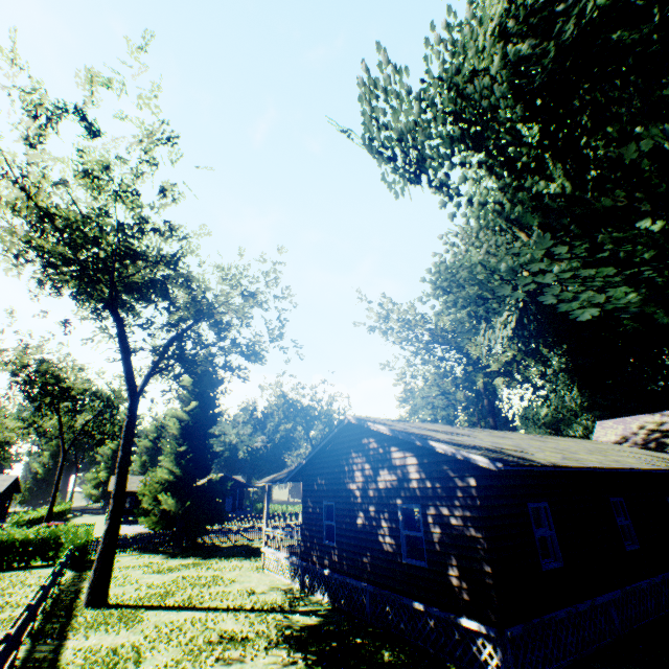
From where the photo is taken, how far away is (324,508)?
14.6 metres

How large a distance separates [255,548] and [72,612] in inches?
590

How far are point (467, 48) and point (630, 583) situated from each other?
1651cm

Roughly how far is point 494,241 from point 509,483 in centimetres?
1015

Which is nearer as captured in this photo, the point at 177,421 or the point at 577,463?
the point at 577,463

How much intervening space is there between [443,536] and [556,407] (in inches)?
3060

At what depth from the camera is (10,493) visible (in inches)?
1873

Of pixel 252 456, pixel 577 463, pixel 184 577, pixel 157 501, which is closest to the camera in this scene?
pixel 577 463

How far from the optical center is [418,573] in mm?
9680

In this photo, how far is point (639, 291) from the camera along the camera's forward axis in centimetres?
894

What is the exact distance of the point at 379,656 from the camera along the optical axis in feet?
28.5

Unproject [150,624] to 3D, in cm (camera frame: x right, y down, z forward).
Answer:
(-621, 976, 1126)

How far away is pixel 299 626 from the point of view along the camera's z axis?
10836 millimetres

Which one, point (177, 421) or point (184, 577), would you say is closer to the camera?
point (184, 577)

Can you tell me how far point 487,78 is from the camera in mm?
7199

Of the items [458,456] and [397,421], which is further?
[397,421]

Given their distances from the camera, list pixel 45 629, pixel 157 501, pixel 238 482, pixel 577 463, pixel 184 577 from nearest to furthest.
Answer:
pixel 577 463 → pixel 45 629 → pixel 184 577 → pixel 157 501 → pixel 238 482

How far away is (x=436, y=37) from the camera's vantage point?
24.5 ft

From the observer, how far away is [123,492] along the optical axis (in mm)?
14891

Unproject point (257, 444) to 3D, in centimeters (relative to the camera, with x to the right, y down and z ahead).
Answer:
(-1604, 2302, 6981)

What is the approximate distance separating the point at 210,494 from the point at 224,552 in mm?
4072

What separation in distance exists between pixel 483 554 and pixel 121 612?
13.1 meters

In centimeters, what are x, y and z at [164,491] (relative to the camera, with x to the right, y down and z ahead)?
(-1335, 1237, 2630)
